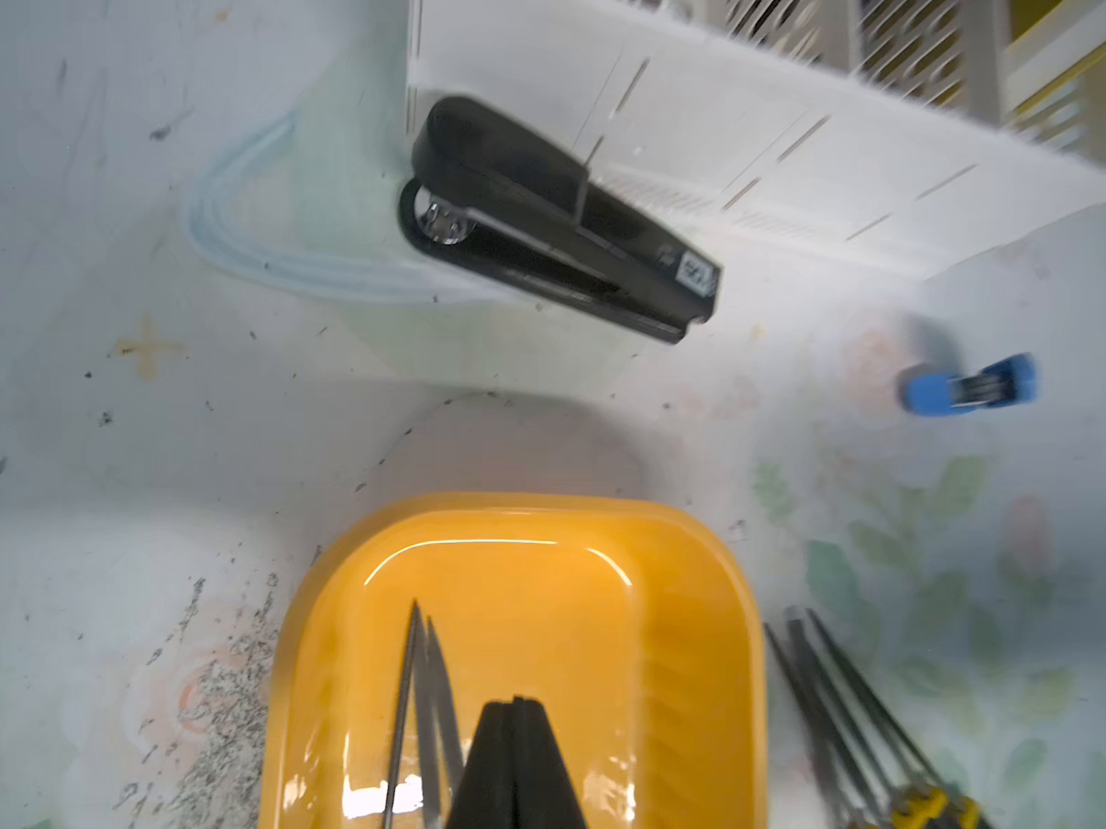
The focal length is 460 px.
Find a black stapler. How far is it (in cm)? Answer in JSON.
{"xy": [500, 208], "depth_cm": 17.9}
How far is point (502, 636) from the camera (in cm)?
21.1
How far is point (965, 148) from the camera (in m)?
0.196
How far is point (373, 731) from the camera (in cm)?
19.4
